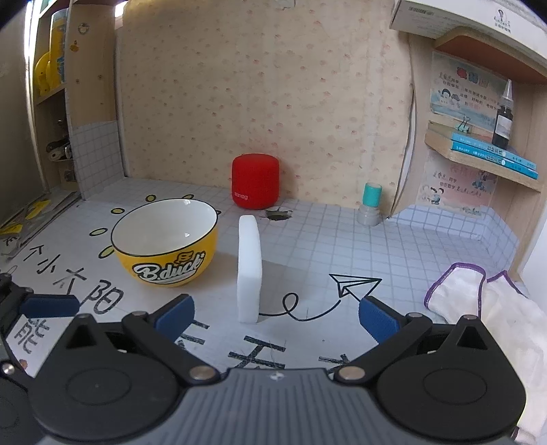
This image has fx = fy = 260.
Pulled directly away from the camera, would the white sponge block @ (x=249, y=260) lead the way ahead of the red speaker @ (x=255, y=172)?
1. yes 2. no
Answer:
2.
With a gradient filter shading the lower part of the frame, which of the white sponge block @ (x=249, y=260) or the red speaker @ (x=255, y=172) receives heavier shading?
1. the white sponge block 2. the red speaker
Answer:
1.
